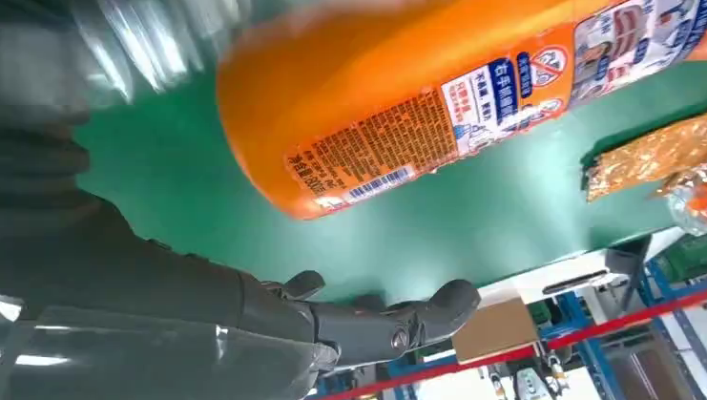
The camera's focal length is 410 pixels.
Query: Does the camera see the spot at (465, 93) from a shorter distance than pixel (403, 291)? Reply YES or NO.
Result: YES
Query: Distance from camera to pixel (576, 168) minus distance to pixel (218, 204): what is it?
Result: 0.085 m
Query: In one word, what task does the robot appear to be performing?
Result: Grasping
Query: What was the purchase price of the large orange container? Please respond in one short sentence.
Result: The purchase price cannot be determined from the photo.
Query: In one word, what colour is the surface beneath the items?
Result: Green
